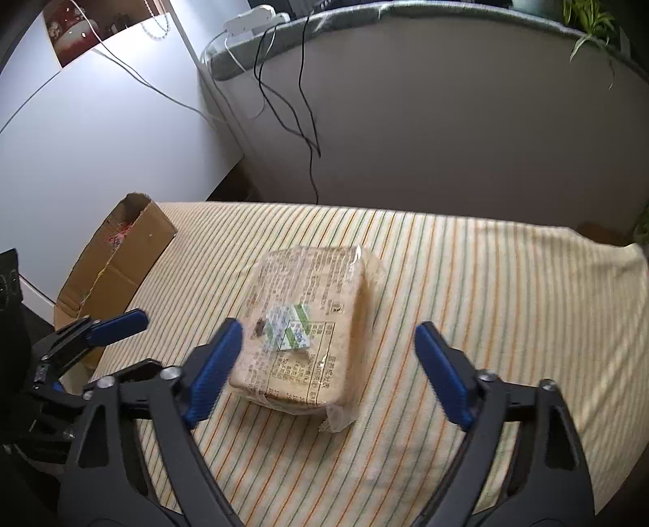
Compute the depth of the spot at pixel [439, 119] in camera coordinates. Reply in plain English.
Somewhere near 38.0cm.
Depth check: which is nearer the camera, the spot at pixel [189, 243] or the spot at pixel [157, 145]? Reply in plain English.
It's the spot at pixel [189, 243].
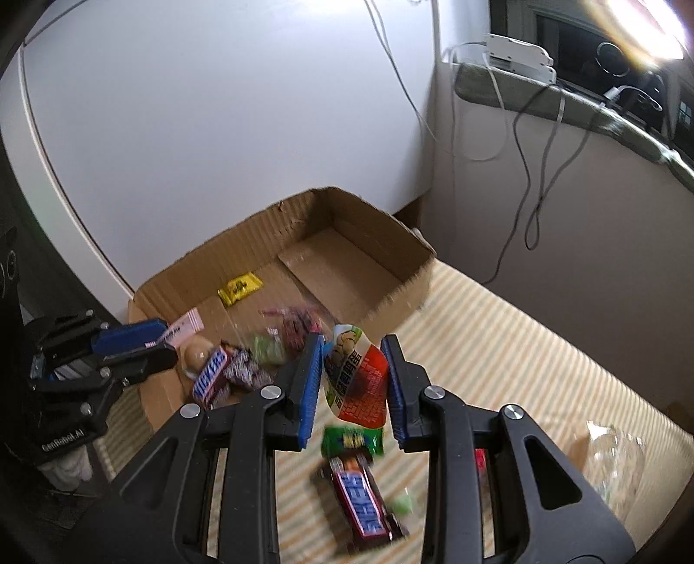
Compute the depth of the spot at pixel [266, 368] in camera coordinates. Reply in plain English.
Somewhere near 20.3cm.
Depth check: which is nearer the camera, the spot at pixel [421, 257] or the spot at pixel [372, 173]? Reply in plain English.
It's the spot at pixel [421, 257].
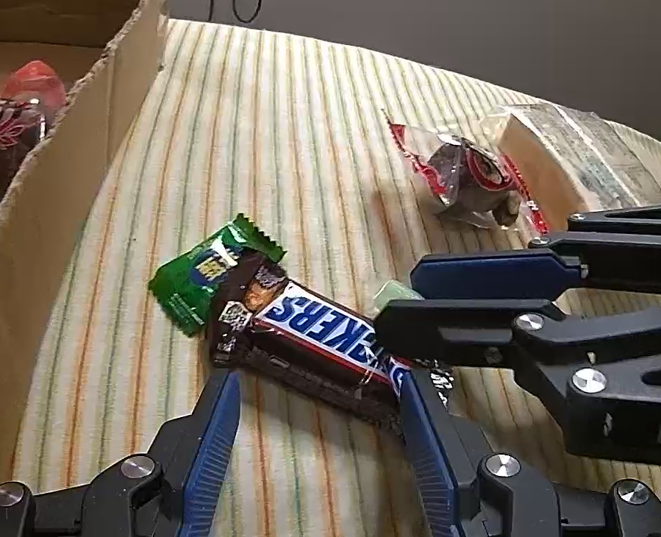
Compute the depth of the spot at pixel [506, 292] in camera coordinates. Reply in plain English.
Somewhere near 14.7cm.
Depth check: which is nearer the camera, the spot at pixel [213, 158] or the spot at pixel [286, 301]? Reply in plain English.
It's the spot at pixel [286, 301].
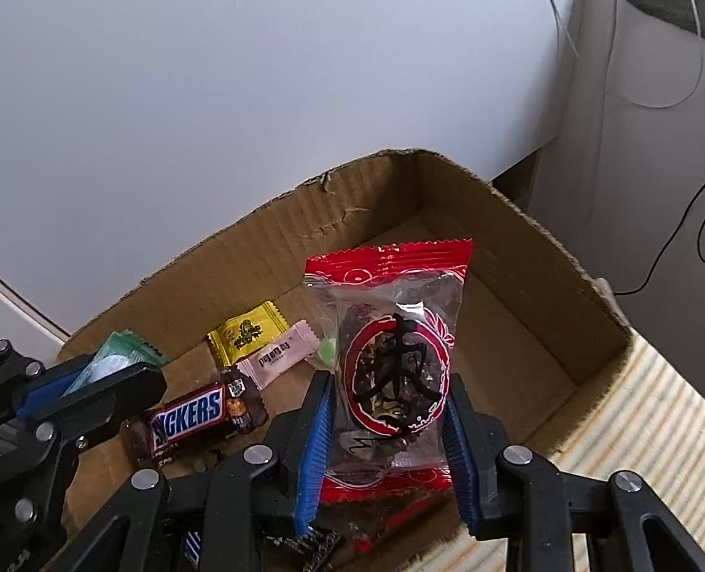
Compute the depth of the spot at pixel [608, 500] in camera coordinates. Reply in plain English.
Somewhere near 5.8cm.
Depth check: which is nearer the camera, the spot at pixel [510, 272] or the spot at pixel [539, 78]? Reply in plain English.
It's the spot at pixel [510, 272].
